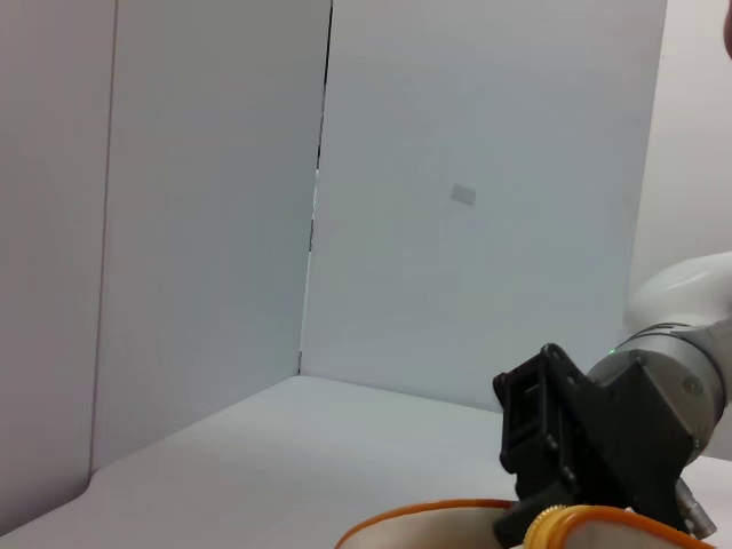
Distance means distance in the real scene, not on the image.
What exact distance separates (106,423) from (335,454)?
0.218m

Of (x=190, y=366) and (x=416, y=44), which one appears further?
(x=416, y=44)

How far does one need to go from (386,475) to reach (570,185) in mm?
422

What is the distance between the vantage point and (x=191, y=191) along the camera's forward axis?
67.1 cm

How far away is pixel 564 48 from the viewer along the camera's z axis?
83.8cm

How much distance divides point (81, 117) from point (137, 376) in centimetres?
23.2

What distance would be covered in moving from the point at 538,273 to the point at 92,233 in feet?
1.754

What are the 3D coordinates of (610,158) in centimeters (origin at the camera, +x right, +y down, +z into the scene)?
(29.7, -14.1, 82.8)

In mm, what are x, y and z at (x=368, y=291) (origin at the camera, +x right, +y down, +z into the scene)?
(14, 18, 941)

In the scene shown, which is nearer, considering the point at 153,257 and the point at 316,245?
the point at 153,257

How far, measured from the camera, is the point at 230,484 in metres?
0.593

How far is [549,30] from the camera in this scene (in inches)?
33.20

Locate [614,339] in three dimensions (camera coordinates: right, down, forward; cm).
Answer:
(30.6, 7.4, 83.7)

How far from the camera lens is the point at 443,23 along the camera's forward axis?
2.913 feet

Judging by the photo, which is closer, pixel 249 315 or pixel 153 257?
pixel 153 257

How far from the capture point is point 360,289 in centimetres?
94.5

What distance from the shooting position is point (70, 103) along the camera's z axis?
1.667 feet

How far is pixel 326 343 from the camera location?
0.966 m

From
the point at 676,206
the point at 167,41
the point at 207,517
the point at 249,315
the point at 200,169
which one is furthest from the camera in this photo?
the point at 676,206

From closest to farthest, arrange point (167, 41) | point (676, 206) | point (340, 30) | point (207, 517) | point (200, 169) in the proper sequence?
1. point (207, 517)
2. point (167, 41)
3. point (200, 169)
4. point (340, 30)
5. point (676, 206)

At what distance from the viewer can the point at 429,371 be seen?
0.917 metres

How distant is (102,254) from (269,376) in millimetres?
374

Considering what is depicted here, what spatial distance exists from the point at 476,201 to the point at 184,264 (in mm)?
389
